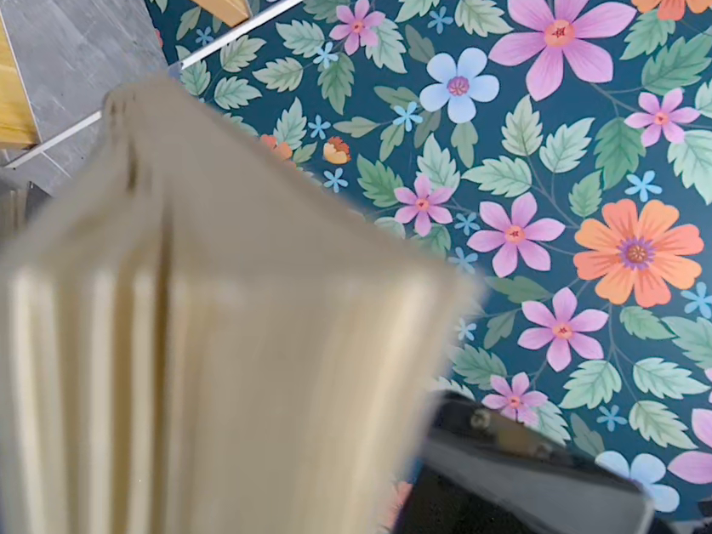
When you look at this photo, can you tell me which of the two, the spot at pixel (526, 465) or the spot at pixel (361, 195), is positioned farther away from the camera that took it? Answer: The spot at pixel (361, 195).
camera to the spot at pixel (476, 22) distance pls
Give it in centimeters. Answer: 80.8 centimeters.
I want to know how far the spot at pixel (605, 401) is from the camera. Give it in centimeters. Answer: 89.2 centimeters.
The spot at pixel (605, 401) is how far from the spot at pixel (526, 465)? Give it in centimeters. Answer: 76.8 centimeters.
What depth would a depth sensor at the camera report for the spot at pixel (312, 128)? Give it in centimeters. Answer: 84.9 centimeters.
I'd like the distance from the camera to the spot at pixel (474, 19). Give it in centimeters. Answer: 80.8 centimeters.
